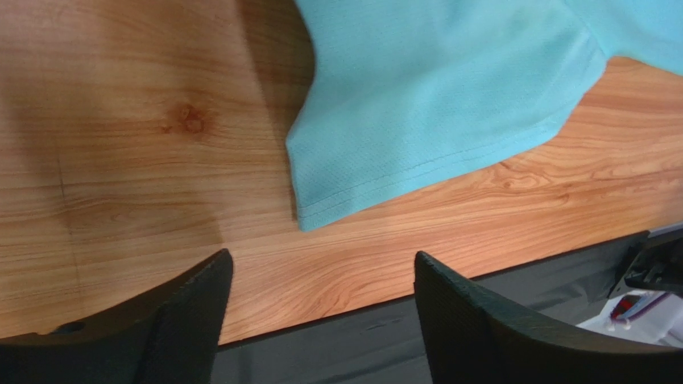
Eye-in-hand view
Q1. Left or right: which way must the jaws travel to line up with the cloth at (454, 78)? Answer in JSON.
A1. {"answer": "right"}

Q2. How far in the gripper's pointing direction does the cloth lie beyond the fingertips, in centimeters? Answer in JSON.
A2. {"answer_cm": 6.5}

